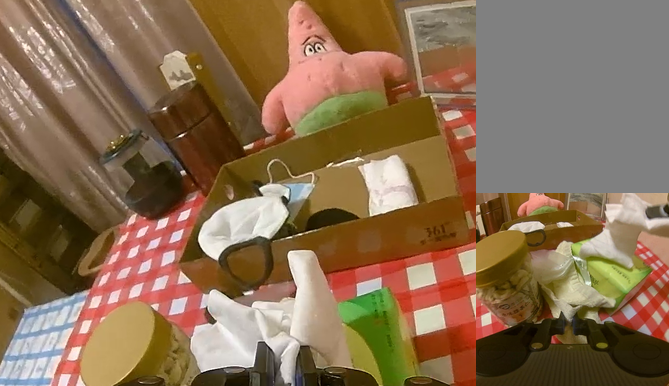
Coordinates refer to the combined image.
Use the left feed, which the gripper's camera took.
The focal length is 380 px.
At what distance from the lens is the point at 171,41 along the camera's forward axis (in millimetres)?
1539

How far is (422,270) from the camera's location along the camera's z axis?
0.34 meters

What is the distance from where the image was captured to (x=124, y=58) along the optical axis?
5.422 ft

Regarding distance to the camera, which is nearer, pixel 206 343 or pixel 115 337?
pixel 206 343

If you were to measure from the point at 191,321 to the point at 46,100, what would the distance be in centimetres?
179.8

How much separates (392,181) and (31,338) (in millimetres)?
1541

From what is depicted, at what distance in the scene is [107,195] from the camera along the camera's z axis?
2.18 meters

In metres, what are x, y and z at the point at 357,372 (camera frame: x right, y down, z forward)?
(0.029, 0.044, 0.085)

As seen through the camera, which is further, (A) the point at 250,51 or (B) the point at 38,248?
(B) the point at 38,248

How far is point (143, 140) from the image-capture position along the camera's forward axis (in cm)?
72.6

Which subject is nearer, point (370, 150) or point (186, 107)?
point (370, 150)

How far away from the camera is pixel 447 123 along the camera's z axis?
0.50 meters

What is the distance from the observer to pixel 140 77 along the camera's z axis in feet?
5.57

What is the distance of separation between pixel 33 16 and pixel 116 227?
1.34m

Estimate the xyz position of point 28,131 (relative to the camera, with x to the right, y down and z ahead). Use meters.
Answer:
(-1.209, -0.394, 2.006)

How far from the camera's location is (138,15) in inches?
59.42

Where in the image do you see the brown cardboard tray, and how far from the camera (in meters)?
(388,233), 0.353 meters

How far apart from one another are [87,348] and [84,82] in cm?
167.7
